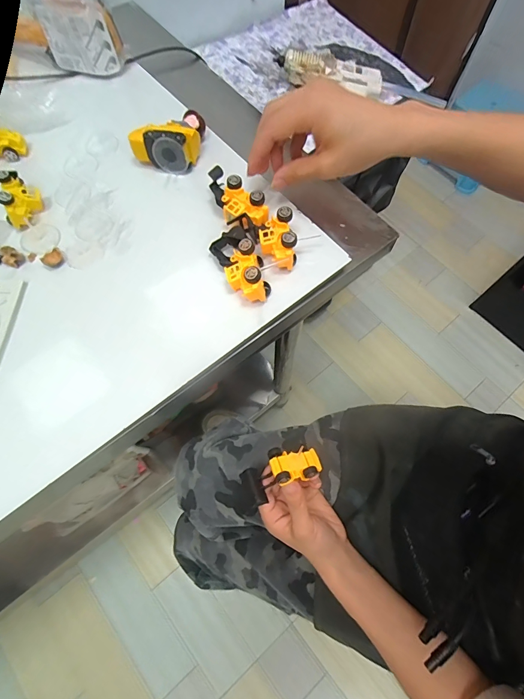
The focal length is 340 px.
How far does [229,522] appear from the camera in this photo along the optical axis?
0.416 meters

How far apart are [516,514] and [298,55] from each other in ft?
2.485

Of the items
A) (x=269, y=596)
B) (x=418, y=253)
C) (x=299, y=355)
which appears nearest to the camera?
(x=269, y=596)

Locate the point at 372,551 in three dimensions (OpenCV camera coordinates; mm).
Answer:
(138, 251, 409)

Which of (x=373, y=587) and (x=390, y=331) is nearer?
(x=373, y=587)

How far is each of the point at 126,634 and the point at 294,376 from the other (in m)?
0.817

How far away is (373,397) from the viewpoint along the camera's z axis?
107.2 centimetres

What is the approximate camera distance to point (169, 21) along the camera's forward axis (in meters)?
0.750

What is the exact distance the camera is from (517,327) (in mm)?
1106

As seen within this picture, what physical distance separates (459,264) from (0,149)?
4.589 ft

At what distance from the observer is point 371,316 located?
3.993 feet

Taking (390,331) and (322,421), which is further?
(390,331)

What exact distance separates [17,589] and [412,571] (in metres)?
0.858

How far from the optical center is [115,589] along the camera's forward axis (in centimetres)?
87.6

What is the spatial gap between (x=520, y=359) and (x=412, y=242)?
55.0cm

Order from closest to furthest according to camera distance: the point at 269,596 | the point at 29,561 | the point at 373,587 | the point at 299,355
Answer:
the point at 373,587 → the point at 269,596 → the point at 29,561 → the point at 299,355

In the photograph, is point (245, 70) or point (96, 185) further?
point (245, 70)

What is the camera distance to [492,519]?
1.178 ft

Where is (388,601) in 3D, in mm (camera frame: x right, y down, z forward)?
(142, 281, 365)

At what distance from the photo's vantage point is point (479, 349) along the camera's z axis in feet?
3.737

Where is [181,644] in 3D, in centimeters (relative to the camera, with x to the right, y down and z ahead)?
(-20.1, 74.6, 84.1)

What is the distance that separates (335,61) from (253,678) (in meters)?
1.342

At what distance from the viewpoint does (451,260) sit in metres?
1.315
